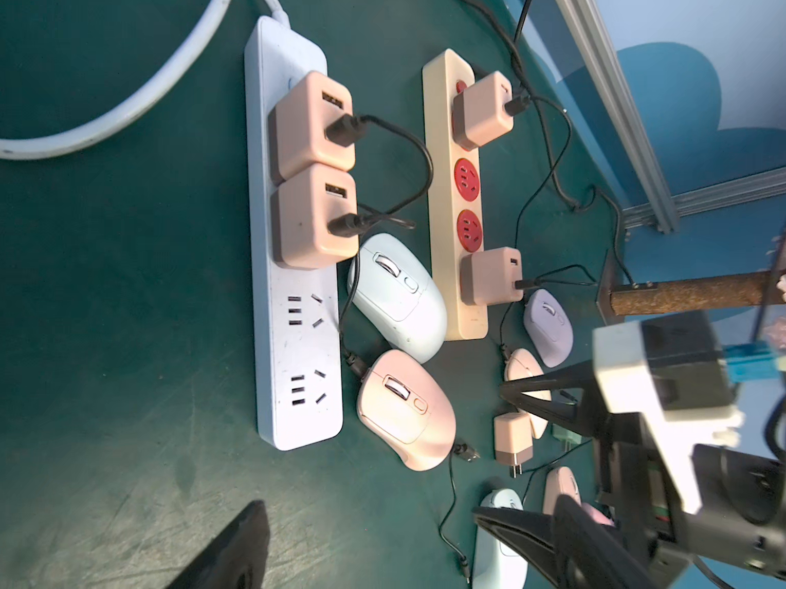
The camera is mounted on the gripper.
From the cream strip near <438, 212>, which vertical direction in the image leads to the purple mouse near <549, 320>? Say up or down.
down
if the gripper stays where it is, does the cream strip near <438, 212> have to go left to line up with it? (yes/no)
yes
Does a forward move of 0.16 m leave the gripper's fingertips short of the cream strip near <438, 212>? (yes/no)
yes
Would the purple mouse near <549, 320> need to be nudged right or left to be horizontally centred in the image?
left
